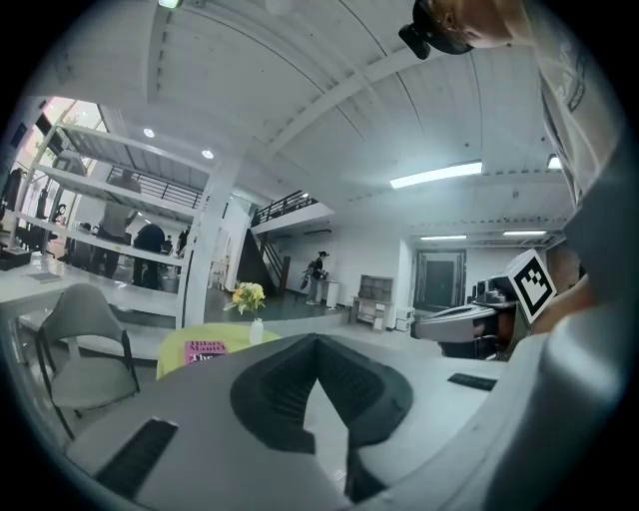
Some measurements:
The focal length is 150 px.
### Not the pixel distance, the real one: how far is the spot at pixel x=430, y=272 from the flowers at x=248, y=294? No need to be exact. Answer in a sentence.
I get 7.0 m.

### closest to cam between the flowers at x=248, y=294 and the spot at pixel x=213, y=186? Answer in a sentence.
The flowers at x=248, y=294 sit closer.

### Roughly how far is the spot at pixel x=352, y=128 from the spot at pixel x=213, y=135 in the actual scene? No need to be exact. Tell me briefly.
roughly 1.8 m

